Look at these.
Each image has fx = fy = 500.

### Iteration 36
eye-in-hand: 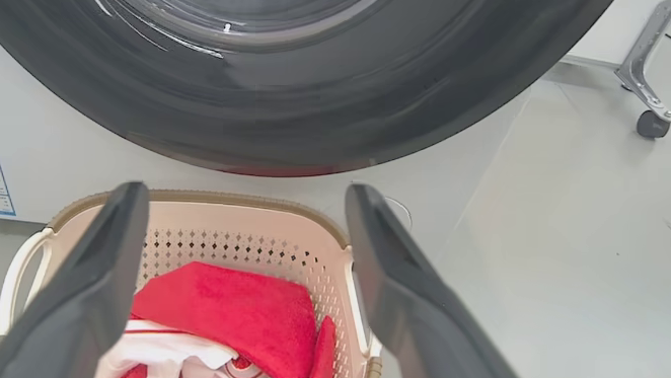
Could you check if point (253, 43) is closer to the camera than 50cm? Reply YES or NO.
YES

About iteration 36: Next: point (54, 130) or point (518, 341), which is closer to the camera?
Point (54, 130), by the look of it.

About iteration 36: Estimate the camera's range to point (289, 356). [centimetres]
I'd say 35.0cm.


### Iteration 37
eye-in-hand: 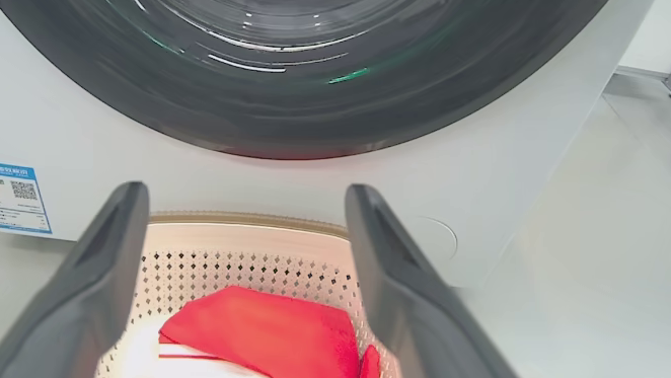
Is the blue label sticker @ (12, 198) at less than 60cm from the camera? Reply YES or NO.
YES

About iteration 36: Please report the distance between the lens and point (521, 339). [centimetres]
56.5cm or so.


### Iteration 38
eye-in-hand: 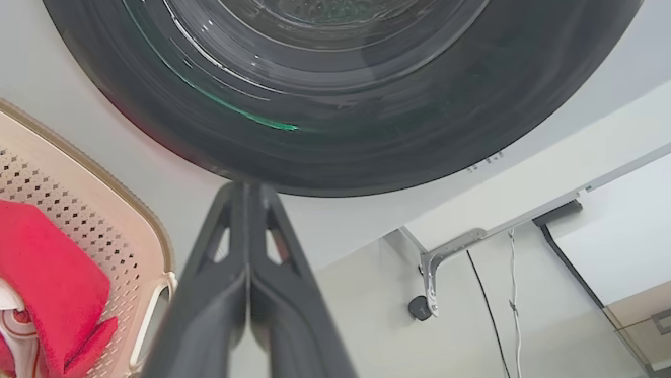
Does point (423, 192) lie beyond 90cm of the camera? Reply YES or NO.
NO

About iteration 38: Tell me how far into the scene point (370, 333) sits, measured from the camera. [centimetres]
About 92.7cm from the camera.

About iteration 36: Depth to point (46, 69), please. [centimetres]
Depth: 30.3cm.

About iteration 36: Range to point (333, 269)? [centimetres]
Roughly 38.6cm from the viewpoint.

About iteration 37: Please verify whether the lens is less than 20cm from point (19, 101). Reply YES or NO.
NO

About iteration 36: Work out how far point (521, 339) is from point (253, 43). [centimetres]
~42.2cm

